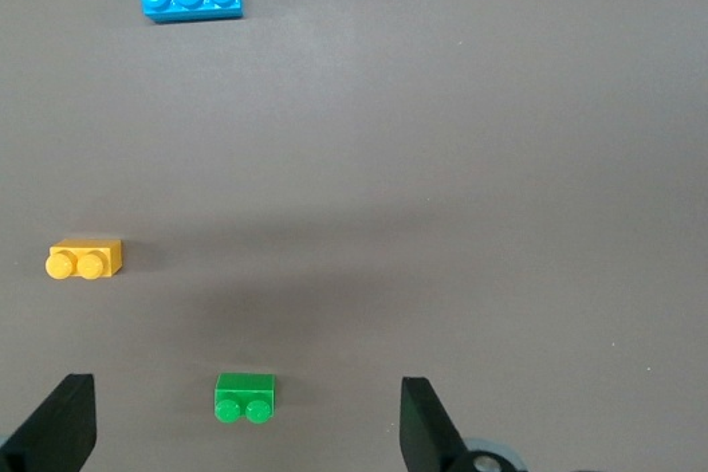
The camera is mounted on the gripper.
Rejecting the object shown lower in the frame, which of the green brick at 242,394 or the yellow block at 93,259 would be chosen? Answer: The yellow block.
To correct an aim that landed on the green brick at 242,394 when the yellow block at 93,259 was the target, which way in the image should it move, right or left? Answer: Left.
If a visual-servo error is the yellow block at 93,259's pixel position minus the green brick at 242,394's, does the x part of that error point right or left? Answer: Left.
